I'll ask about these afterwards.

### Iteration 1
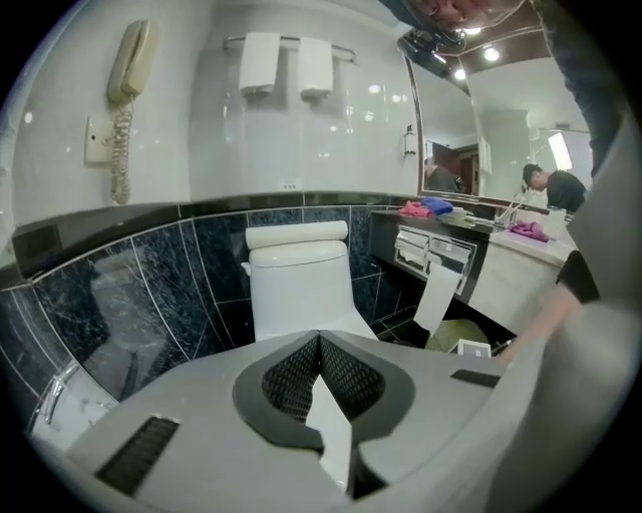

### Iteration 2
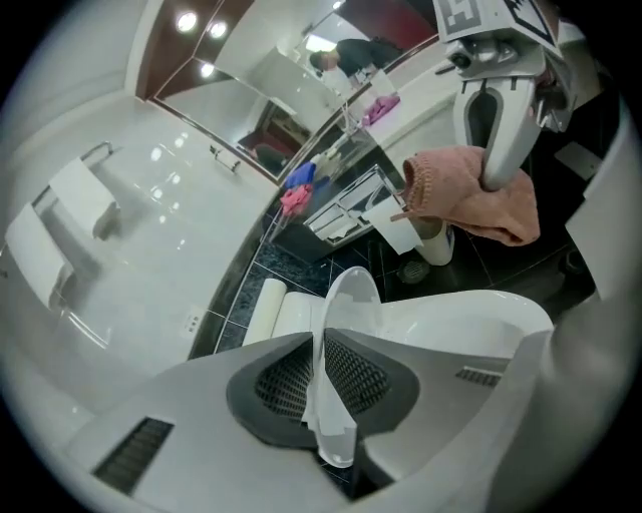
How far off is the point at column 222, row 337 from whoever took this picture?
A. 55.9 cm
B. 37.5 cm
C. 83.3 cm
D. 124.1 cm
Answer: B
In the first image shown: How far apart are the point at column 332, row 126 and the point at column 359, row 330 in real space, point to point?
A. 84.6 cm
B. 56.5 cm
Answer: A
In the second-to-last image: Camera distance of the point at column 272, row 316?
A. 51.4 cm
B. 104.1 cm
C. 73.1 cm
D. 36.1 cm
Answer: A
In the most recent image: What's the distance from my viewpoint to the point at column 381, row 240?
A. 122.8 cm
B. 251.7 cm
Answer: A
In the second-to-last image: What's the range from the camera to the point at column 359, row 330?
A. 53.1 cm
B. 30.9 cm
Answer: A
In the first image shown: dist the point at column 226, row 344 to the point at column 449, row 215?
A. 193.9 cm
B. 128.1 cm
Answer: B
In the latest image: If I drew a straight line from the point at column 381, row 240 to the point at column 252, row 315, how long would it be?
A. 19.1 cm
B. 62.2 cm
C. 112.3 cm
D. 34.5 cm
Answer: C
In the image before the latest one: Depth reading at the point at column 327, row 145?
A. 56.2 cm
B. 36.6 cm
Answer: A
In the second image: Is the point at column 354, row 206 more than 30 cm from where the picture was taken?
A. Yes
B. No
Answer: A
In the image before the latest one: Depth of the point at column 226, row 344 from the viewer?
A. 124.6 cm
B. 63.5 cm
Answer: B
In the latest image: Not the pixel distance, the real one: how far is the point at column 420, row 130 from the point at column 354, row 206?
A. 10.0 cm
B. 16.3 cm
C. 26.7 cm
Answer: C
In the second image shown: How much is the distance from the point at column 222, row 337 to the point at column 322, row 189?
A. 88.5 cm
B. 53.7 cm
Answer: B
